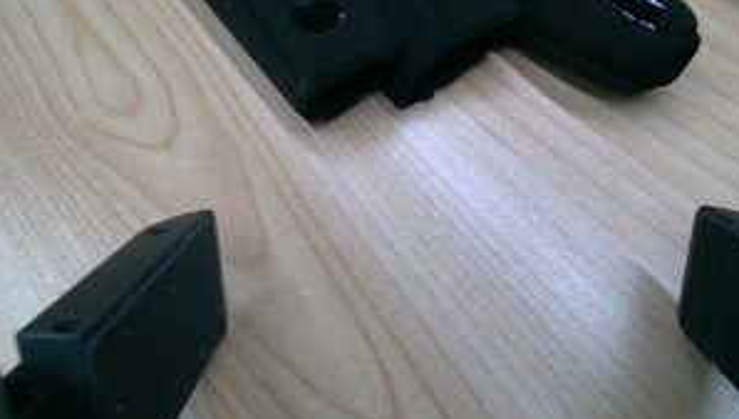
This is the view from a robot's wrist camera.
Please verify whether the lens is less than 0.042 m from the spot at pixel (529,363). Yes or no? no
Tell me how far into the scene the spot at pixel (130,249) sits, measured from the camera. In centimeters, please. Approximately 7.5 cm.
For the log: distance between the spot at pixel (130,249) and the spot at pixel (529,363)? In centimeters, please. Estimated: 6.8 cm.
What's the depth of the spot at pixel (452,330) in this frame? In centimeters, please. Looks like 9.9 cm.
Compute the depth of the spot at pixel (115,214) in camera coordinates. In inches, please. It's roughly 4.5 in from the lens.
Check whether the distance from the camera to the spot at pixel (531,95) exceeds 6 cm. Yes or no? yes
